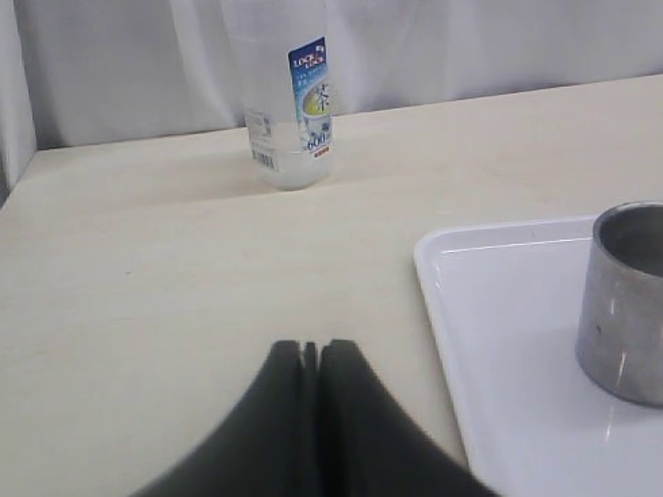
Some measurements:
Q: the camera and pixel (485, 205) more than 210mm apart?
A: yes
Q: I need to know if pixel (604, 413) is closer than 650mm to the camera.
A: yes
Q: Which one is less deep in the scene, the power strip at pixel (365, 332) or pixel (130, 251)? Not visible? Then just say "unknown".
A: unknown
